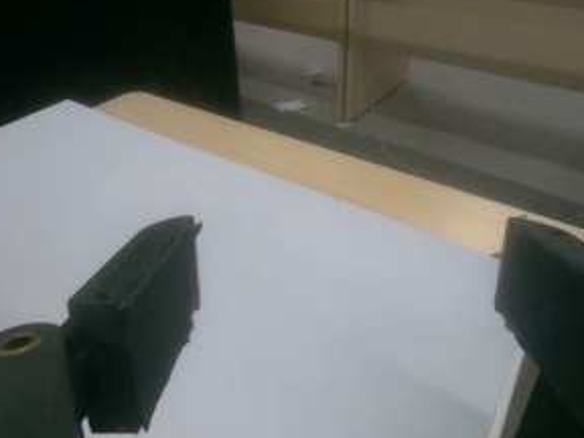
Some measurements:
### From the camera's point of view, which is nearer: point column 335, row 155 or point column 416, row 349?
point column 416, row 349

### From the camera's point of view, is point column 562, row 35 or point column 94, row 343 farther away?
point column 562, row 35

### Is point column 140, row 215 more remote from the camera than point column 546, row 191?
no

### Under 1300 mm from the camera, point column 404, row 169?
no

